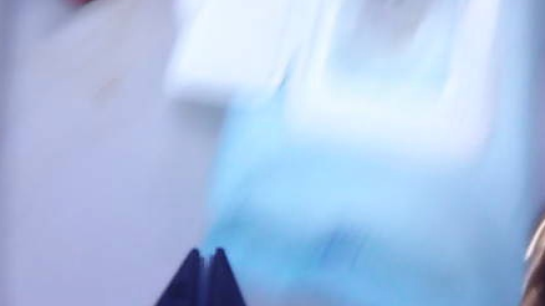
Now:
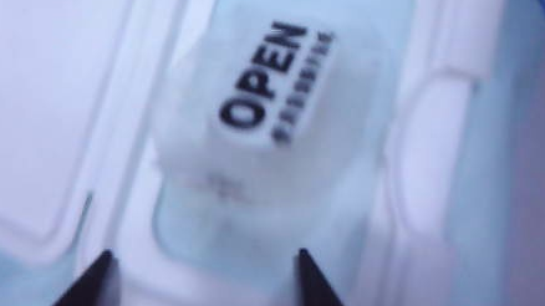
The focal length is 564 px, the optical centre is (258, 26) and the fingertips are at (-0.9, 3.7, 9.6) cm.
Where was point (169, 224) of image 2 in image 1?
[339, 60]
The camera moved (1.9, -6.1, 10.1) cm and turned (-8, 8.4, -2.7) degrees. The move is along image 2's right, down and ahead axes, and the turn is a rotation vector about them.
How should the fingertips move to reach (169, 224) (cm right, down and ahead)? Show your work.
Same point in image 1: (339, 60)
Lens distortion: small
Corrected for the turn = (339, 60) rotated by (8, -8.4, 2.7) degrees = (256, -17)
Shift in y = -17 - 224 = -241 px
Pixels from centre = -17 - 26 = -43 px
Depth = (focal length × move down - pixels from centre × move ahead) / shift = (564 × (-6.1) - (-43) × 10.1) / (-241) = (-3440.4 - (-434.3)) / (-241) = -3006.1 / (-241) = 12.5 cm
Right of the camera = (x - centre x) × depth / focal length = (169 - 258) × 12.5 / 564 = -2.0 cm
Down from the camera = (y - centre y) × depth / focal length = (224 - 26) × 12.5 / 564 = 4.4 cm
From the fingertips = (right, down, depth) - fingertips = (-2.0, 4.4, 12.5) - (-0.9, 3.7, 9.6) = (-1.1, 0.7, 2.9) cm
Is that point where the fingertips would close? no
